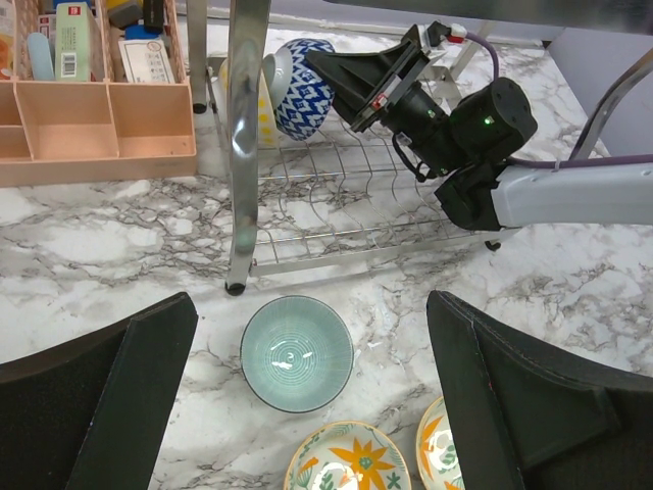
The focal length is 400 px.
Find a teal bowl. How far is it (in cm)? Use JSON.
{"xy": [296, 346], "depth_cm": 43.8}
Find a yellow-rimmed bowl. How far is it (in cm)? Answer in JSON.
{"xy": [348, 454], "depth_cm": 40.8}
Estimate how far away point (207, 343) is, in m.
0.426
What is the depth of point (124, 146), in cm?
47.9
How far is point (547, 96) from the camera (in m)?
0.812
